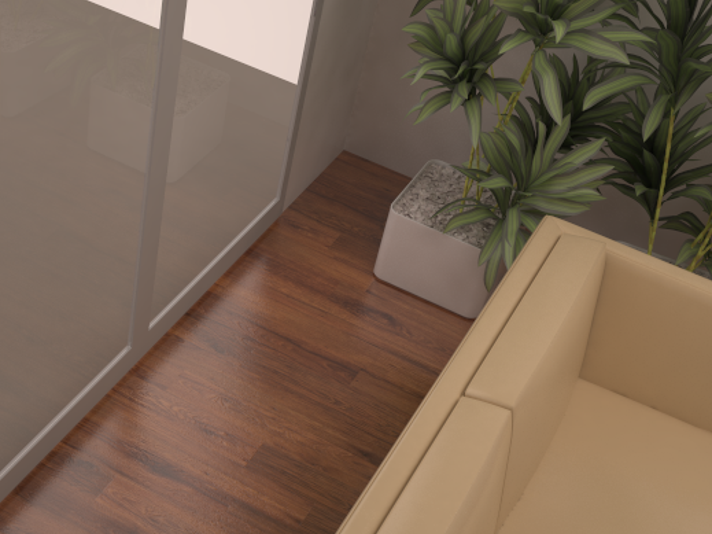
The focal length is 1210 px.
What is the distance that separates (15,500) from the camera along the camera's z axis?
11.1 feet

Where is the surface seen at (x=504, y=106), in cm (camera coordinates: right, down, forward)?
(56, -61, 474)

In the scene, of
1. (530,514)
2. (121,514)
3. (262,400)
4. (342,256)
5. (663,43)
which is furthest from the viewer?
(342,256)

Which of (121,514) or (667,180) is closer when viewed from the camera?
(121,514)

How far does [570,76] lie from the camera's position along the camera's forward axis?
4.56 meters

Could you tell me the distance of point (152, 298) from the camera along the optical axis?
12.5 feet

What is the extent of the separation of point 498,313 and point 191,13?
44.7 inches

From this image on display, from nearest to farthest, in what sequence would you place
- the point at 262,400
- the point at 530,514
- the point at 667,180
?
the point at 530,514, the point at 262,400, the point at 667,180

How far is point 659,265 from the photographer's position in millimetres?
3516

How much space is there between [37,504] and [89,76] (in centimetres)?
130

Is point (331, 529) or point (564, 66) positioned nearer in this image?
point (331, 529)

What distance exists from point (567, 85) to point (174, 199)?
1477mm

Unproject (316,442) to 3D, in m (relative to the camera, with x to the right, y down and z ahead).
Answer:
(-0.13, 0.55, 3.81)

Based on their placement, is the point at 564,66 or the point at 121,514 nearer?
the point at 121,514

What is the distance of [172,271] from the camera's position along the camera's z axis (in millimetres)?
3867

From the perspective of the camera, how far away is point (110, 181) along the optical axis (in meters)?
3.18

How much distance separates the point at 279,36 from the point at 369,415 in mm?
1254

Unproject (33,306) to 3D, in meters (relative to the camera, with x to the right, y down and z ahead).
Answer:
(-0.83, 0.10, 3.06)

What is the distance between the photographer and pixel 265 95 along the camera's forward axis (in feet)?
13.1

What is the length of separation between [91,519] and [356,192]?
1984 mm

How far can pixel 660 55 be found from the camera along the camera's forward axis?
376 centimetres

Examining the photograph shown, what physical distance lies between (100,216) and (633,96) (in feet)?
7.10

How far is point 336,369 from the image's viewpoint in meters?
4.09
